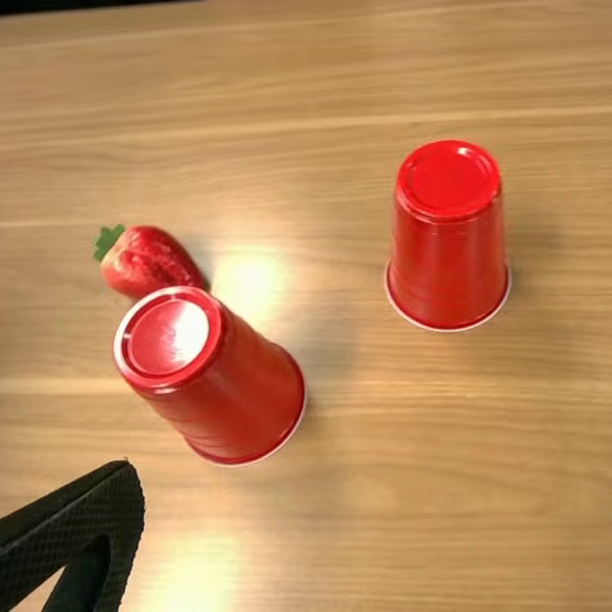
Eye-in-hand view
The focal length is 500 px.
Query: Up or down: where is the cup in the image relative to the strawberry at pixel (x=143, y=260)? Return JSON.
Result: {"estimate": "down"}
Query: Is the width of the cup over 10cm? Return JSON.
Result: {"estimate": false}
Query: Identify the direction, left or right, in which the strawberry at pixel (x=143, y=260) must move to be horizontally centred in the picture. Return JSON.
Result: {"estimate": "right"}
